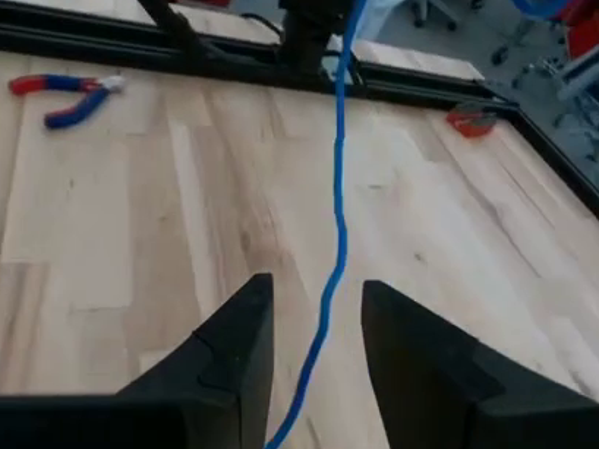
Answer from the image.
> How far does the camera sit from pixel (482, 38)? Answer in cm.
349.5 centimetres
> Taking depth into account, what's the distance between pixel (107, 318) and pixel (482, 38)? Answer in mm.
3784 millimetres
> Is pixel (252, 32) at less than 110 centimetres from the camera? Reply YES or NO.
YES
